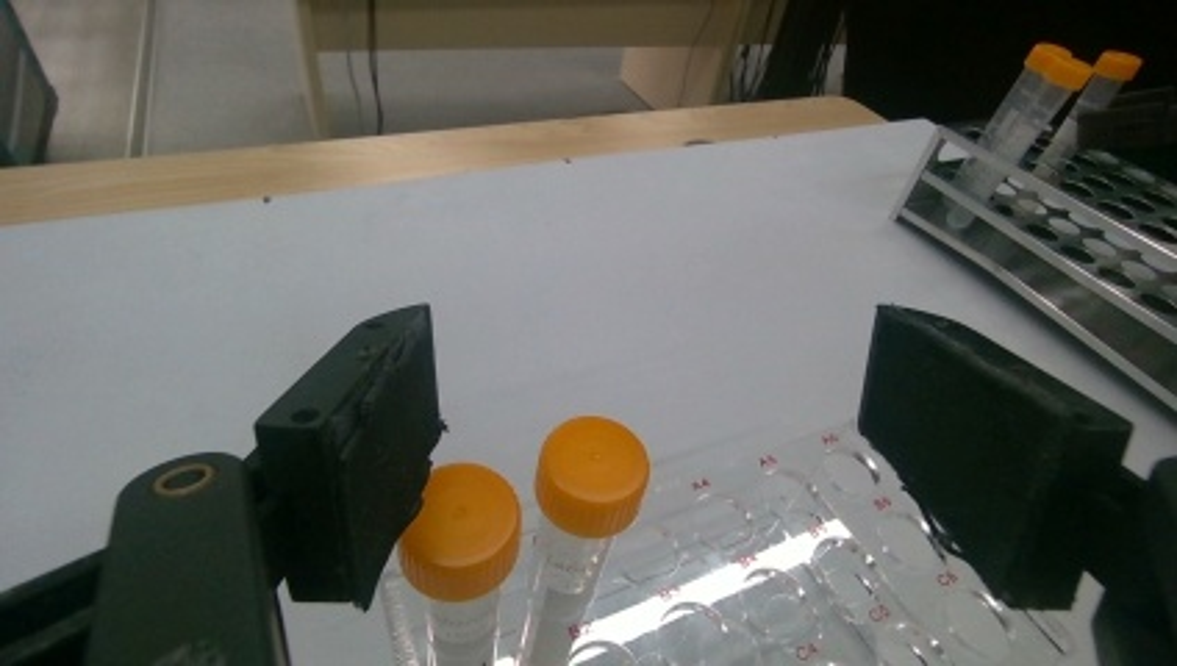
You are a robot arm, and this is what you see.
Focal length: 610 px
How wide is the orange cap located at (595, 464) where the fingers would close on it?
20 millimetres
